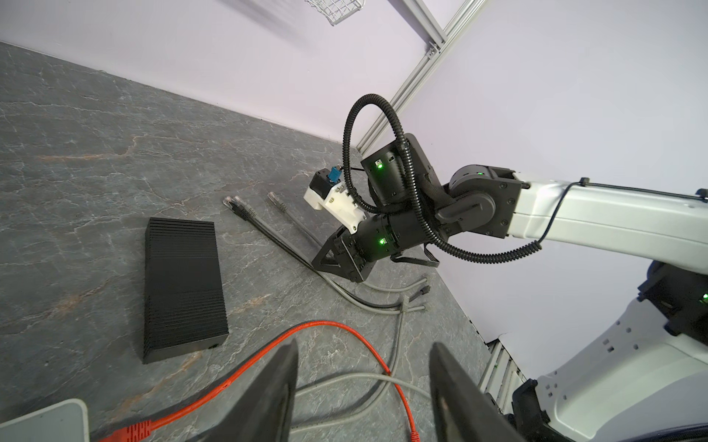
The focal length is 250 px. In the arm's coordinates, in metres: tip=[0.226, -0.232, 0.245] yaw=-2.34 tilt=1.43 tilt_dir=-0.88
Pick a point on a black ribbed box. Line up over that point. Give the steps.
Black ribbed box: at (185, 309)
Where the gripper would land: below the image
Offset right in the image ~ -0.063 m
Offset up in the image ~ 0.105 m
Image right, in the arm's axes = (cos(yaw), sin(yaw)) = (cos(-2.34), sin(-2.34)) = (-0.696, -0.718)
Image up, in the arm's axes = (-sin(yaw), cos(yaw)) = (0.718, -0.696)
Move = offset right * image right + offset up * image up = -0.063 * (-0.696, -0.718) + 0.105 * (0.718, -0.696) = (0.119, -0.028) m
Goal = tip + move = (0.226, -0.232) + (0.119, -0.028) = (0.345, -0.260) m
Distance to move = sqrt(0.119**2 + (-0.028)**2) = 0.122 m
Lined up before moving (within 0.02 m)? 0.122 >= 0.02, so no
